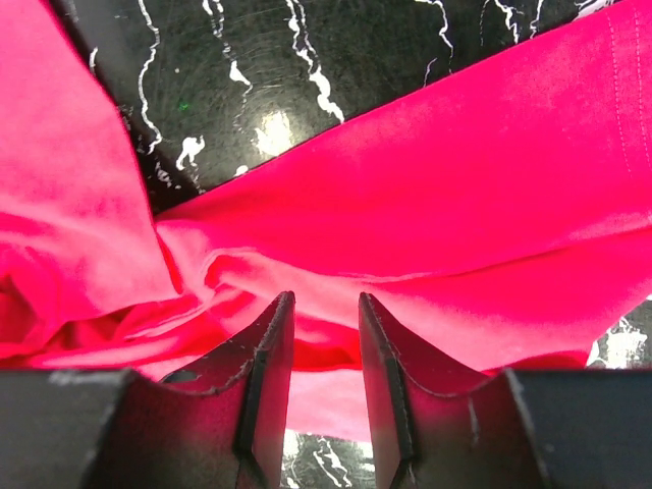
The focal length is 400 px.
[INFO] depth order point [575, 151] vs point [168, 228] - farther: point [168, 228]
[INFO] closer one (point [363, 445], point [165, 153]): point [165, 153]
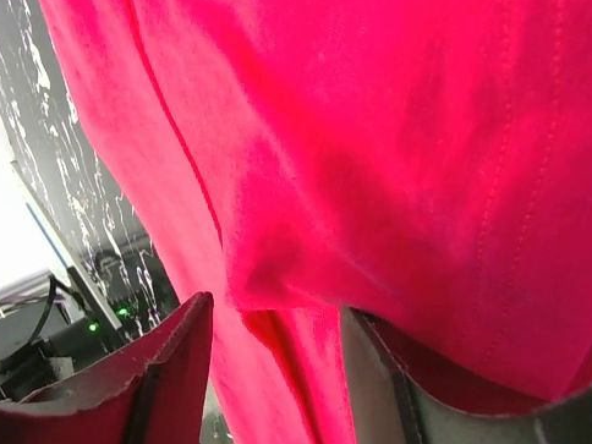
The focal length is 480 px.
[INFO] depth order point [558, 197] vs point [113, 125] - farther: point [113, 125]
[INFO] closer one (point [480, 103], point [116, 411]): point [116, 411]
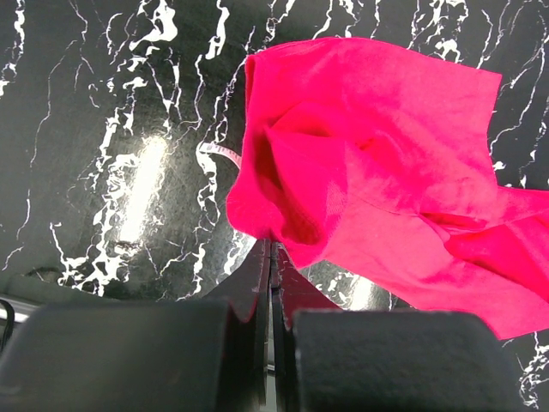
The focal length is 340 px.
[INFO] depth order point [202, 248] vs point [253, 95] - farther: point [202, 248]
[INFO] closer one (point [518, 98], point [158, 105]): point [158, 105]
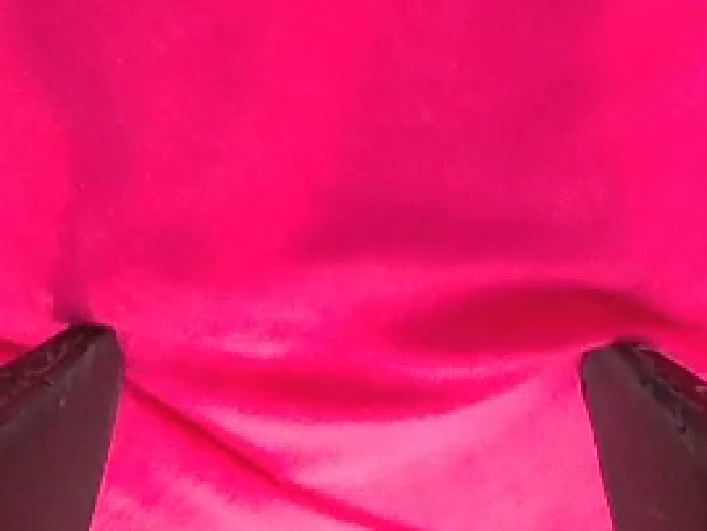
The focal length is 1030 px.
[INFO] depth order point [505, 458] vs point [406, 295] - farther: point [505, 458]
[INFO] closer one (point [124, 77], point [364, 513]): point [124, 77]
